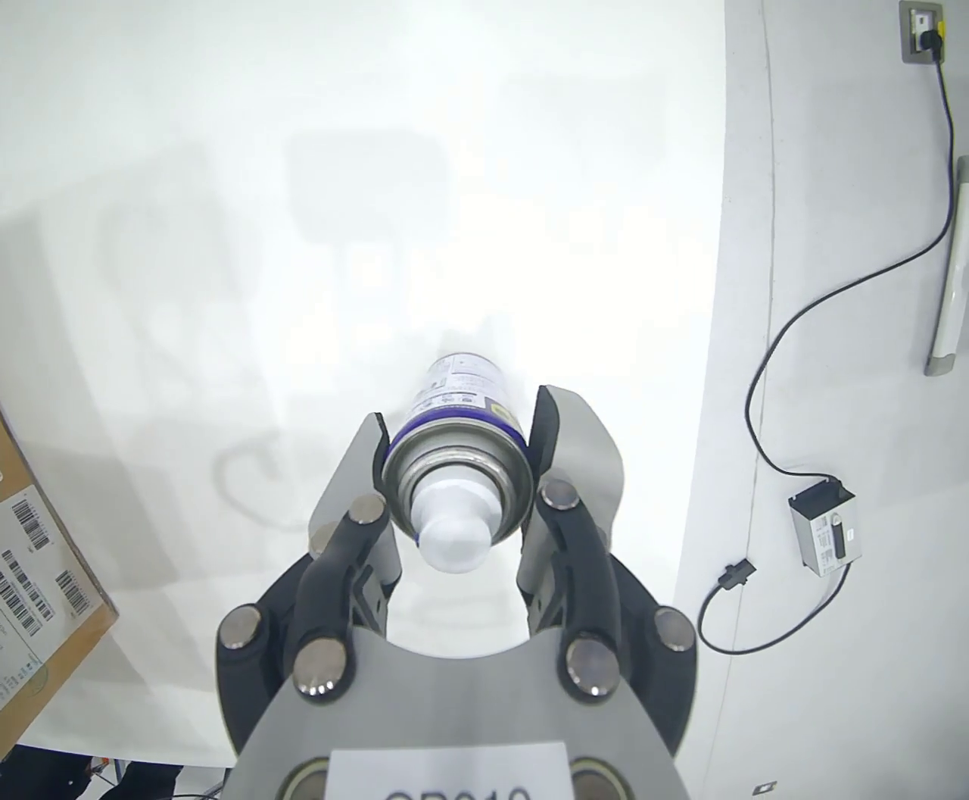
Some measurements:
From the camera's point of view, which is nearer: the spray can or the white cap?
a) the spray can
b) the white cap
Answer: b
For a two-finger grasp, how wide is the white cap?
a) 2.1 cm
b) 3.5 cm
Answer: a
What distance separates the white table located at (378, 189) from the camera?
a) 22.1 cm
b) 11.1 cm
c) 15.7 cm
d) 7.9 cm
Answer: c
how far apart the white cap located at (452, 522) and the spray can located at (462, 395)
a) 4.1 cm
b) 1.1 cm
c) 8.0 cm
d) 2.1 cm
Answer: a
